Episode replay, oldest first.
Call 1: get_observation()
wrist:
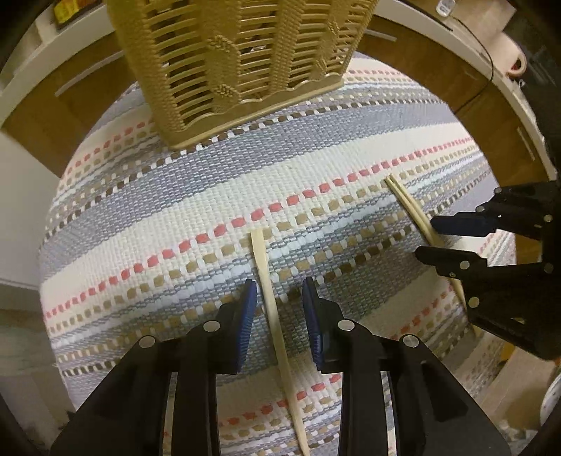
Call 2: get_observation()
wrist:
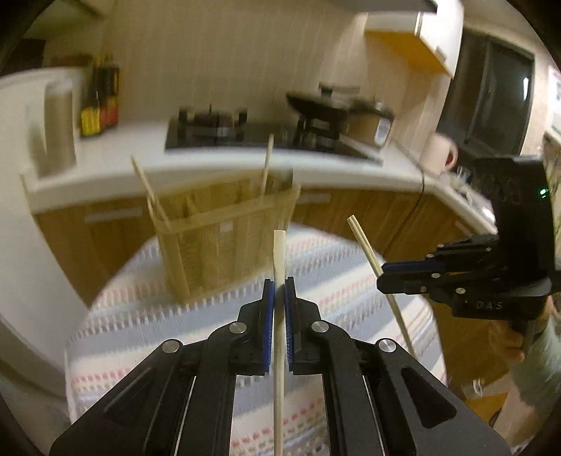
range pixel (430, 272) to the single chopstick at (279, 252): 11.7 cm
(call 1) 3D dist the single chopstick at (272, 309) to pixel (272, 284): 1.5 cm
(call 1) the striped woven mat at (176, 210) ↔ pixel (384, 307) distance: 16.4 cm
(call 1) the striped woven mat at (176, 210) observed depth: 13.6 cm
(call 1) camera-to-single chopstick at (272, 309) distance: 12.8 cm
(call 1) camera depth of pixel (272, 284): 13.2 cm
